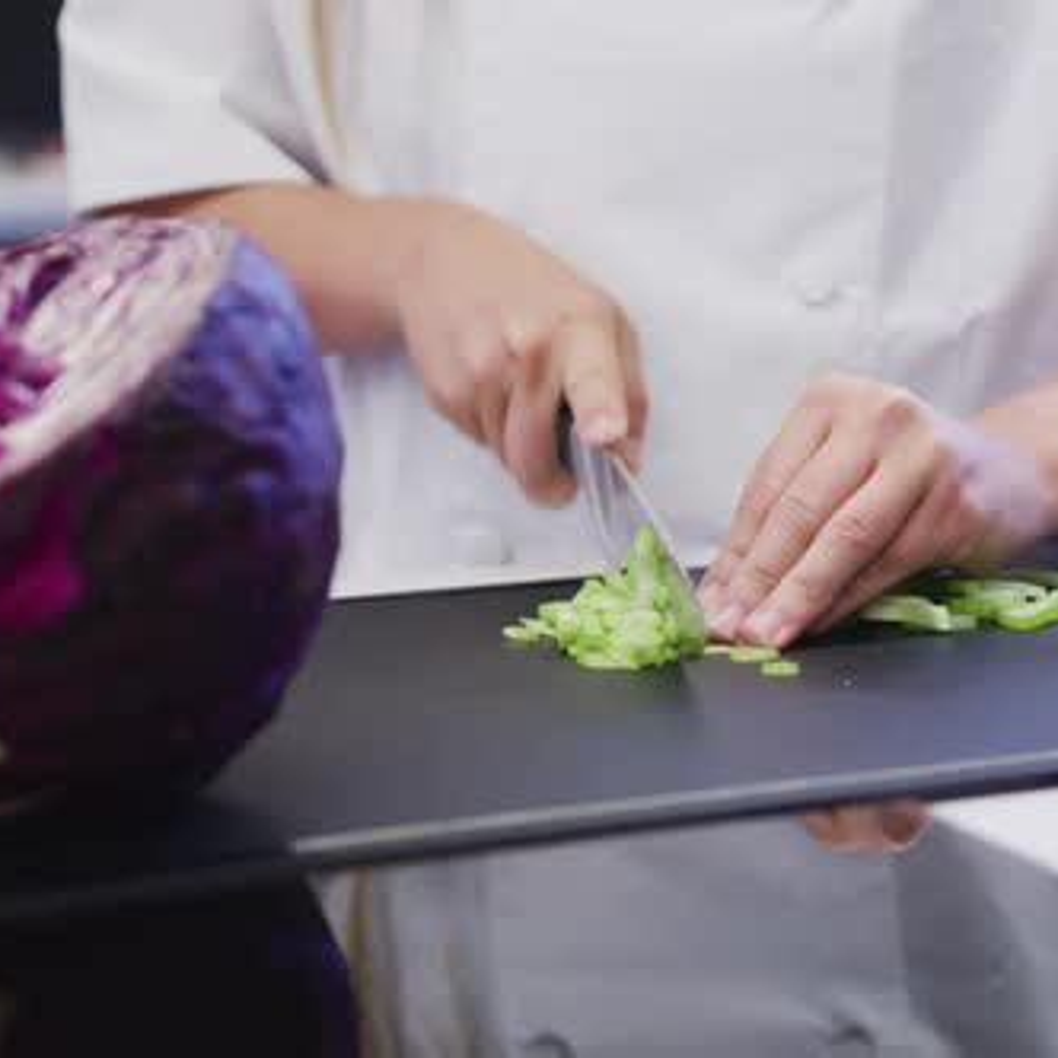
How much distance separates the camera from the knife seen at (623, 511)?
1) 522 cm
2) 162 cm
3) 290 cm
4) 937 cm
Answer:
2
